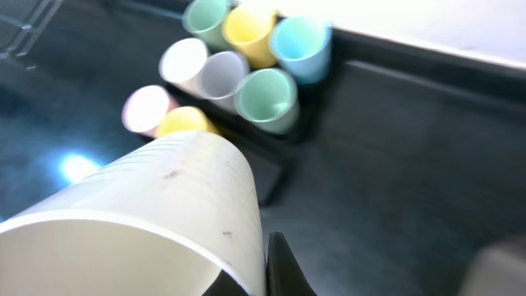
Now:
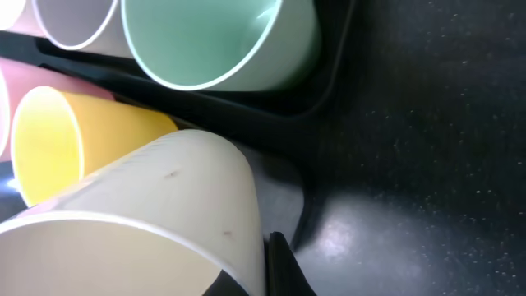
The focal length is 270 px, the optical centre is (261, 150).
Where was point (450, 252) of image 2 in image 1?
[327, 206]
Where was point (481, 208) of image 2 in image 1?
[339, 189]
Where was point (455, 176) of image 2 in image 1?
[332, 177]
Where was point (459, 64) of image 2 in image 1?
[339, 139]
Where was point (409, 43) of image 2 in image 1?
[325, 129]
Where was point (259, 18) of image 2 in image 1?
[274, 106]
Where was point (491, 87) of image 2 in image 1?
[347, 148]
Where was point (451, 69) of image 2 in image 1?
[336, 140]
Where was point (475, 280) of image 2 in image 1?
[333, 217]
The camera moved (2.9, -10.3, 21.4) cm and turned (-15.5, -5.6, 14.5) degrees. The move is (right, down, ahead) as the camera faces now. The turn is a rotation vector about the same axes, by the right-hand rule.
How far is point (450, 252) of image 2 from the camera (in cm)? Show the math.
Match in image 1: (327, 206)
Lens distortion: small
Corrected for the turn = (327, 206) rotated by (15.5, 5.6, -14.5) degrees = (358, 111)
Shift in y = 111 - 252 = -141 px
Pixels from centre = 111 - 150 = -39 px
Depth = (focal length * move down - pixels from centre * move ahead) / shift = (270 * (-10.3) - (-39) * 21.4) / (-141) = (-2781 - (-834.6)) / (-141) = -1946.4 / (-141) = 13.8 cm
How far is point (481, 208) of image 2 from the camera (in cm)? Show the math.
Match in image 1: (339, 189)
Lens distortion: small
Corrected for the turn = (339, 189) rotated by (15.5, 5.6, -14.5) degrees = (367, 91)
Shift in y = 91 - 208 = -117 px
Pixels from centre = 91 - 150 = -59 px
Depth = (focal length * move down - pixels from centre * move ahead) / shift = (270 * (-10.3) - (-59) * 21.4) / (-117) = (-2781 - (-1262.6)) / (-117) = -1518.4 / (-117) = 13.0 cm
